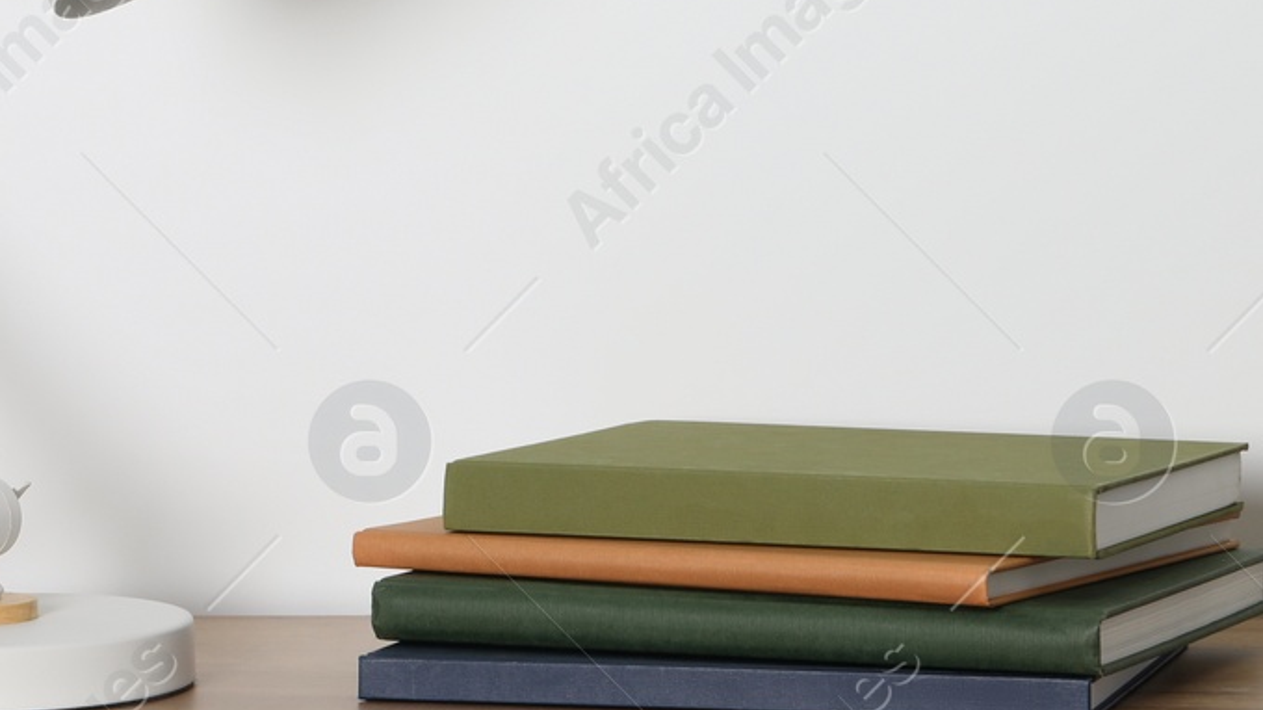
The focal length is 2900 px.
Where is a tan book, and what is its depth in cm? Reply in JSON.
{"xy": [773, 565], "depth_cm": 91.9}
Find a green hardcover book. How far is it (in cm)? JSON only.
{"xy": [836, 621], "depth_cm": 91.0}
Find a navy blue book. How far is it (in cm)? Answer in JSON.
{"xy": [732, 686], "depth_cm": 91.0}
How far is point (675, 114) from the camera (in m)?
1.134
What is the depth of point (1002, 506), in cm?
90.6
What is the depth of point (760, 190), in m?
1.133
